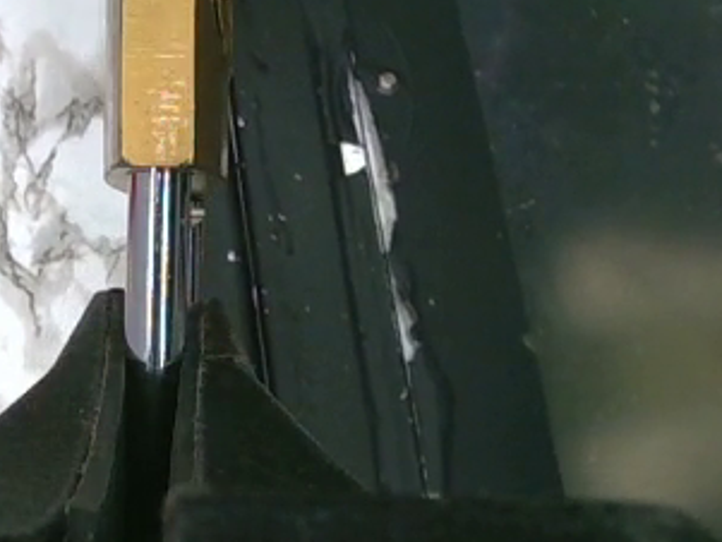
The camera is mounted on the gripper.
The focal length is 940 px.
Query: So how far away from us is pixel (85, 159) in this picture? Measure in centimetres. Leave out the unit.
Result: 40.8
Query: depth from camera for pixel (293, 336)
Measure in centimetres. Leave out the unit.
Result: 42.2
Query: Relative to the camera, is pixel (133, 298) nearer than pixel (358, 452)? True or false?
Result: true
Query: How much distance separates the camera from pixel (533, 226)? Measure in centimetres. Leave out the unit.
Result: 46.8
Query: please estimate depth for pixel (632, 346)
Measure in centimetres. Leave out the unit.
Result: 47.0
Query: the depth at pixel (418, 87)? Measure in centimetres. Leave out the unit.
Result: 46.6
